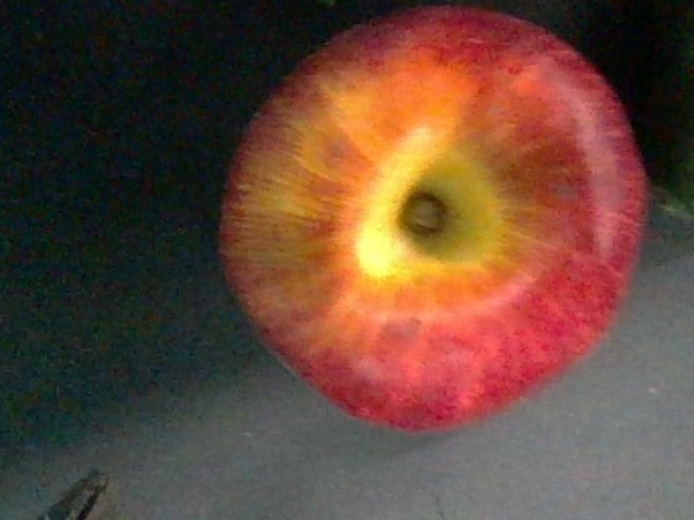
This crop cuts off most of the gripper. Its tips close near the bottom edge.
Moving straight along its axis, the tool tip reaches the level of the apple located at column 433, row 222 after 4.6 centimeters.
